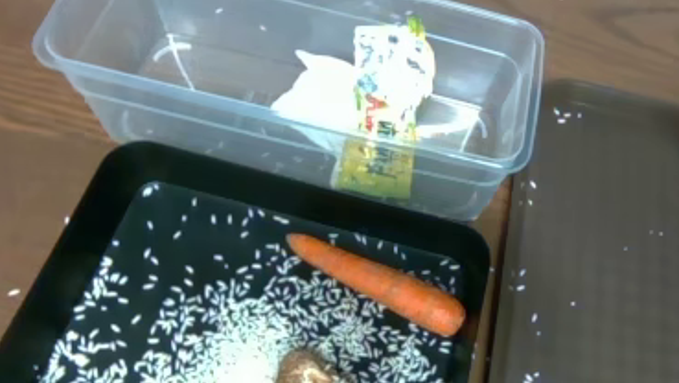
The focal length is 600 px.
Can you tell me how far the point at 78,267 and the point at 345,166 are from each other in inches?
7.26

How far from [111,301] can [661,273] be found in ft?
1.310

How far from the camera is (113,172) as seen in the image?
43.5cm

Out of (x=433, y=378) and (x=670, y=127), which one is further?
(x=670, y=127)

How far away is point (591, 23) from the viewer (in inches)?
22.15

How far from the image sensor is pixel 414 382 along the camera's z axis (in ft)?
1.288

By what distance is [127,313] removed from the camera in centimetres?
41.8

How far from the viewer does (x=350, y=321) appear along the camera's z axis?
41.3 centimetres

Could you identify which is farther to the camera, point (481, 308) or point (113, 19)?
point (113, 19)

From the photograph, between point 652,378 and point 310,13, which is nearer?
point 652,378

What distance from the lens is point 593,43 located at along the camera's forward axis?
551 millimetres

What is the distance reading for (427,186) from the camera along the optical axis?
1.366ft

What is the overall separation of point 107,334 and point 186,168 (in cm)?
12.2

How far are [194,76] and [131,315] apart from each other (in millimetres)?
203

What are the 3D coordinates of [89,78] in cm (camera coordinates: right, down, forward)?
(-15.1, -6.9, 40.4)

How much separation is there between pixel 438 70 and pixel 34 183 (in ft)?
1.014

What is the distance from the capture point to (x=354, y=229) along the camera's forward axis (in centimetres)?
44.6

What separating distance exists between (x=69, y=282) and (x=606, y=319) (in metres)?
0.368

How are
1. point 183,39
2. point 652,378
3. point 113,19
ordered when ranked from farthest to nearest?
1. point 183,39
2. point 113,19
3. point 652,378

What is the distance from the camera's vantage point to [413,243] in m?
0.437

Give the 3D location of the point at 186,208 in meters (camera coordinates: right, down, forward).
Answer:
(-0.107, 0.013, 0.456)

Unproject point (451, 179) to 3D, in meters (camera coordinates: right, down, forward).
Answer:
(0.076, -0.008, 0.395)

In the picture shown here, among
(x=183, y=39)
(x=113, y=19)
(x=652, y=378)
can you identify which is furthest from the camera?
(x=183, y=39)
